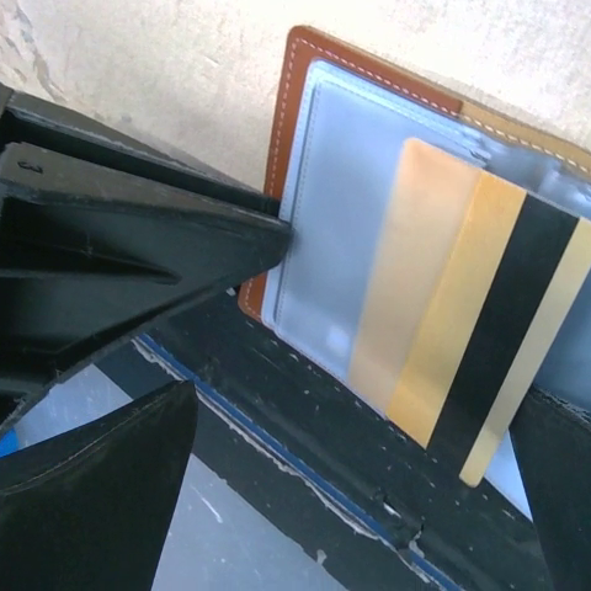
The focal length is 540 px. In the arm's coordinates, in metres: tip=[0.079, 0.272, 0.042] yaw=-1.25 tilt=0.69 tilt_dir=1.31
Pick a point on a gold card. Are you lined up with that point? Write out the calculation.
Gold card: at (466, 309)
Spot straight below the gripper: (386, 365)
Offset right in the picture ≈ 0.025 m
Offset up in the picture ≈ 0.028 m
Picture right, in the arm's axes = (cos(yaw), sin(yaw)) = (cos(-1.25), sin(-1.25)) = (0.315, -0.949)
Picture up, in the arm's axes = (-sin(yaw), cos(yaw)) = (0.949, 0.315)
Move = offset right × picture right + offset up × picture up = 0.025 × (0.315, -0.949) + 0.028 × (0.949, 0.315) = (0.034, -0.015) m
Target = tip + move = (0.079, 0.272) + (0.034, -0.015) = (0.113, 0.257) m
Length of the move = √(0.034² + (-0.015)²) = 0.037 m
Lined up (within 0.02 m)? 0.037 ≥ 0.02, so no
